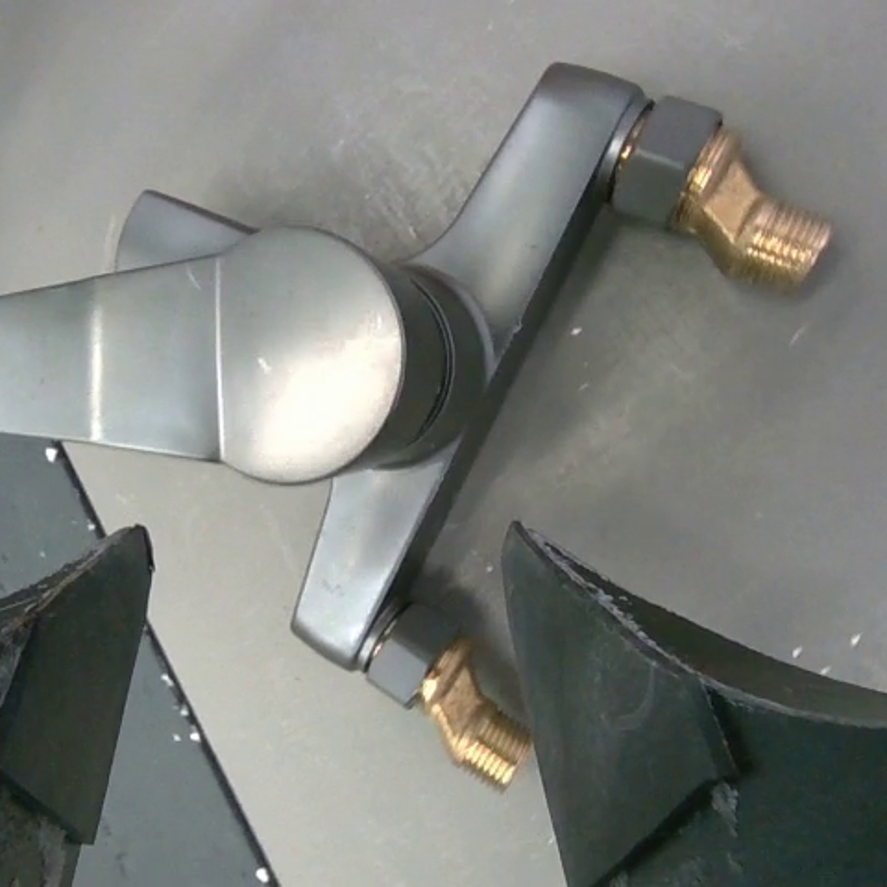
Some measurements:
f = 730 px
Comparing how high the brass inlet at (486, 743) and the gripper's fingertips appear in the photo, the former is lower.
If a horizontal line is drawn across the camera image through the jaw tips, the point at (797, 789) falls below it.
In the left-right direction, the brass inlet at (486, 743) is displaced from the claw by 0.041 meters to the right.
